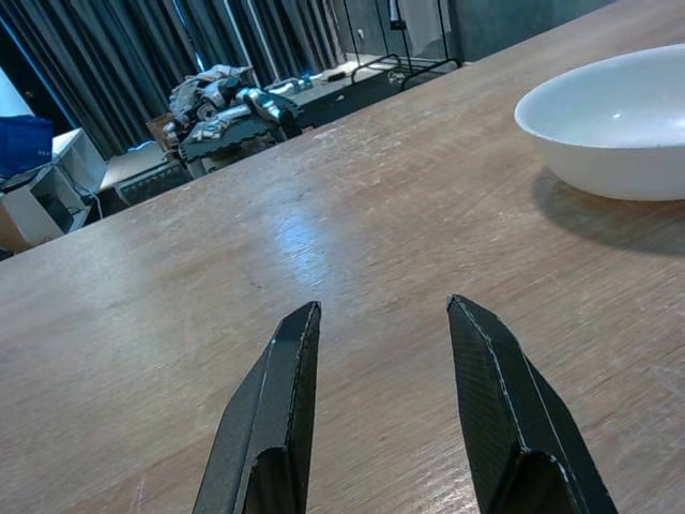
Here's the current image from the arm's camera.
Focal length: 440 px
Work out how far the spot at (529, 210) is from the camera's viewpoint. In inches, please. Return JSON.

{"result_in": 10.5}

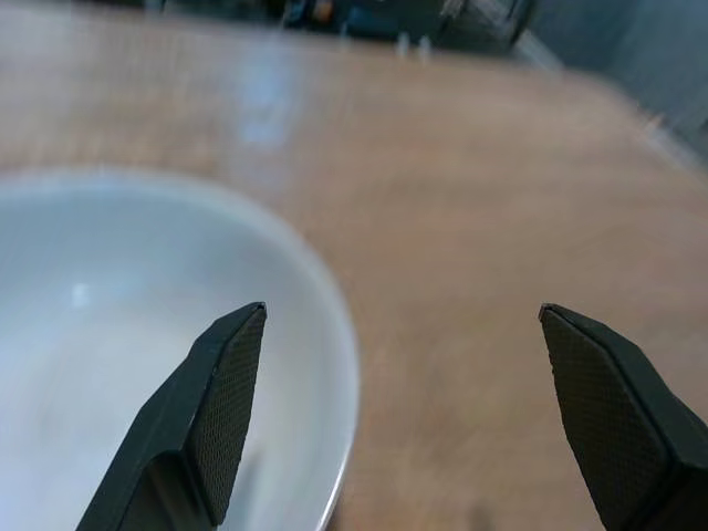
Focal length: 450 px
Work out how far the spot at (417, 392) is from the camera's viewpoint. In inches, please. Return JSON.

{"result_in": 6.4}

